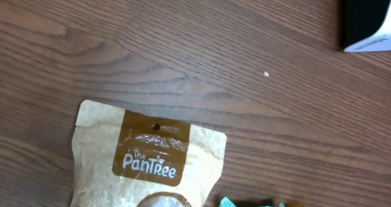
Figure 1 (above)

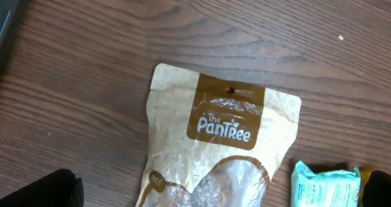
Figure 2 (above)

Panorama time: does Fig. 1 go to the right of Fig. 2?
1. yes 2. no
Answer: 1
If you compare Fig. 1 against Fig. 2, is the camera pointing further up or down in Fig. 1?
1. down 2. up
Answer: 2
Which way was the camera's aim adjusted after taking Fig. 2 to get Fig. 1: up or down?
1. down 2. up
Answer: 2
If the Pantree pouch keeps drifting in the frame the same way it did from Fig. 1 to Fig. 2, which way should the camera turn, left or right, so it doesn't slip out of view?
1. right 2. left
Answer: 1
